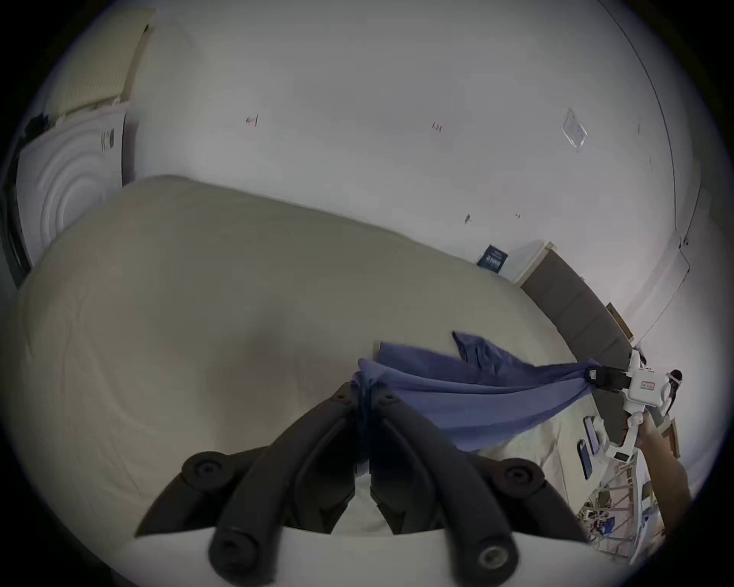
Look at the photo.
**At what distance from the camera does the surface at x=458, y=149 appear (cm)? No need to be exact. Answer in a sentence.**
Measured from the camera, the surface at x=458, y=149 is 67 cm away.

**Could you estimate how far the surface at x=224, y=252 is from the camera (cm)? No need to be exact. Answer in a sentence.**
Along the camera's viewing axis, the surface at x=224, y=252 is 39 cm out.

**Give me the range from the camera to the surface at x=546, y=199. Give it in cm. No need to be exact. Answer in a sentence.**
The distance between the lens and the surface at x=546, y=199 is 81 cm.

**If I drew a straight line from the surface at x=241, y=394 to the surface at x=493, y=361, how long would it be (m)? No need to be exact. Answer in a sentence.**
The surface at x=241, y=394 and the surface at x=493, y=361 are 0.51 m apart.

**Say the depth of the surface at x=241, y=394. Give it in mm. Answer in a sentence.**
The estimated depth of the surface at x=241, y=394 from the camera is 225 mm.

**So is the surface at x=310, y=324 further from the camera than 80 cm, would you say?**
No

